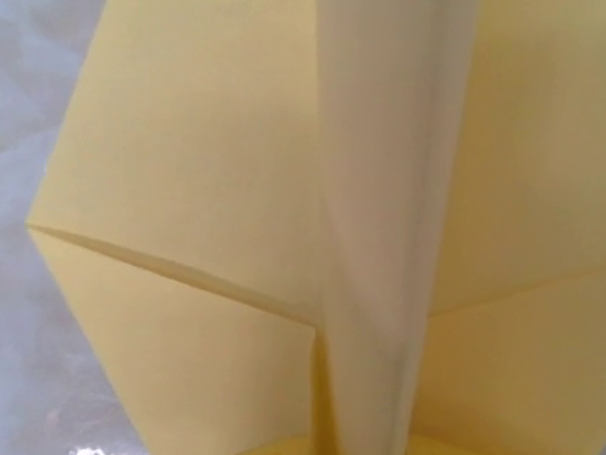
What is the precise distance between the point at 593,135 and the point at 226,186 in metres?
0.062

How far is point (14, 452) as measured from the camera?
0.105 m

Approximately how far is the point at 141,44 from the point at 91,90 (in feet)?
0.038

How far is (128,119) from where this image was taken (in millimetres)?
99

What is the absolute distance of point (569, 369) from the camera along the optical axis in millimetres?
90

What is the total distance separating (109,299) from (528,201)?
0.073m

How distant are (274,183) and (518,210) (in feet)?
0.135

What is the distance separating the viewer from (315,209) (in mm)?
95

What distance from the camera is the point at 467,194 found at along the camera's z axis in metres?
0.092

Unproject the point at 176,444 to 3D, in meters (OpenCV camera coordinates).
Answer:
(-0.022, 0.039, 0.100)

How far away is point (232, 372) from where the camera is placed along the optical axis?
0.097m

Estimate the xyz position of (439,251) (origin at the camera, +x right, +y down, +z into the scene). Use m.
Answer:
(0.023, 0.004, 0.093)

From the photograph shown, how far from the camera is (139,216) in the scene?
0.324ft

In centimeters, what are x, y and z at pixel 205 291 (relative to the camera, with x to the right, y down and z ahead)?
(-1.7, 1.1, 9.7)

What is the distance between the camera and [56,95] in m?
0.102

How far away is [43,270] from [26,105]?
0.029 m

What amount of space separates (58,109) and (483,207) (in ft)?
0.247

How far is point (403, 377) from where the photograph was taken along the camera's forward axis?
0.087 meters
